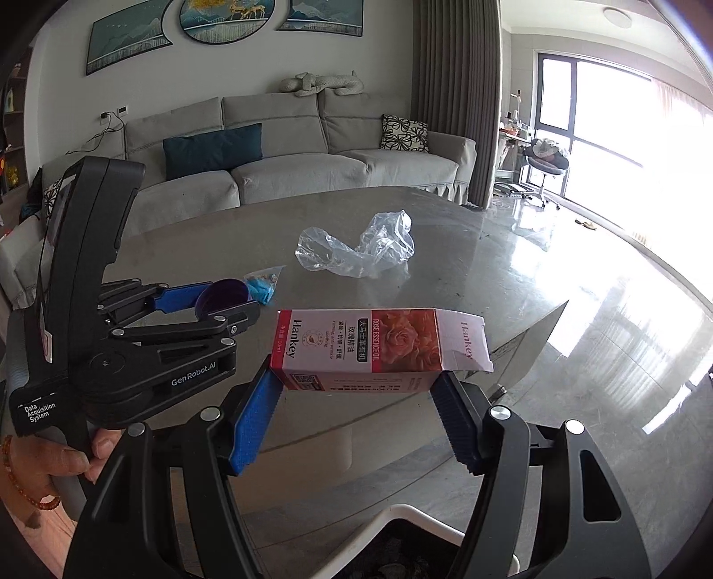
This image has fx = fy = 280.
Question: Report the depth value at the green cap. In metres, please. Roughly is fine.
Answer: This photo doesn't show any green cap.

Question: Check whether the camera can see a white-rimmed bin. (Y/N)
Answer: Y.

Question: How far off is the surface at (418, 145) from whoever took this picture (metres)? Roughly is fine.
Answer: That's 1.9 m.

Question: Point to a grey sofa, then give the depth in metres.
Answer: (285, 161), 1.4 m

